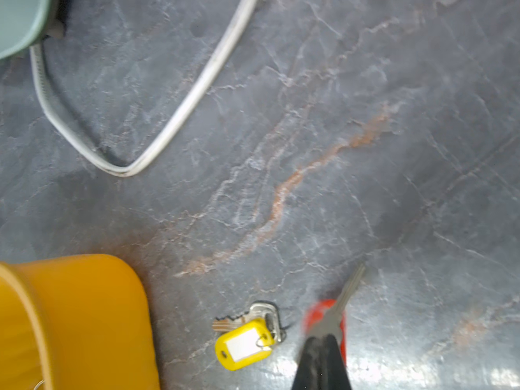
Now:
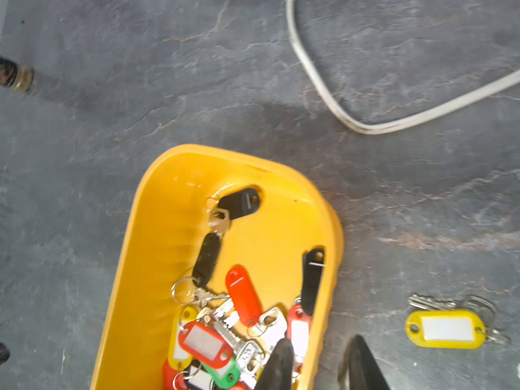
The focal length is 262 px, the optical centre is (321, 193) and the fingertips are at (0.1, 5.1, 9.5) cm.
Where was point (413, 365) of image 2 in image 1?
out of view
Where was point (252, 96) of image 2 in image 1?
[47, 175]
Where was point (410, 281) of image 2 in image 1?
[209, 307]
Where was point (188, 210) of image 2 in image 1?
[14, 316]
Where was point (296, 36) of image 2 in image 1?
[46, 103]
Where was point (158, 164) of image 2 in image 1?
out of view
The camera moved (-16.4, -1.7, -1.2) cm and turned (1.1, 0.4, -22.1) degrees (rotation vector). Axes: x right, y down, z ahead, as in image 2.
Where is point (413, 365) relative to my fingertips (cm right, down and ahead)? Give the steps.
Match in image 1: out of view, so can't triangulate
Depth by eye ≈ 18.2 cm
Right of the camera ≈ 6.4 cm
Down from the camera ≈ 11.2 cm
Offset = (right, down, depth) - fingertips = (6.4, 11.2, 18.2) - (0.1, 5.1, 9.5) = (6.3, 6.1, 8.7) cm
Between the fingers? no
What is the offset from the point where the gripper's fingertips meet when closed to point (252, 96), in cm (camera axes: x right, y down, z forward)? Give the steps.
Match in image 1: (47, 175)
Lens distortion: small
Corrected for the turn = (47, 175) rotated by (-1.1, -0.4, 22.1) degrees = (71, 78)
Parallax in x = 71 - 252 = -181 px
Pixels from centre = 71 - 321 = -250 px
Depth = (focal length * move right - pixels from centre * move ahead) / parallax = (262 * (-16.4) - (-250) * (-1.2)) / (-181) = (-4296.8 - 300) / (-181) = -4596.8 / (-181) = 25.4 cm
Right of the camera ≈ -6.6 cm
Down from the camera ≈ -8.8 cm
Offset = (right, down, depth) - fingertips = (-6.6, -8.8, 25.4) - (0.1, 5.1, 9.5) = (-6.7, -13.9, 15.9) cm
Between the fingers? no
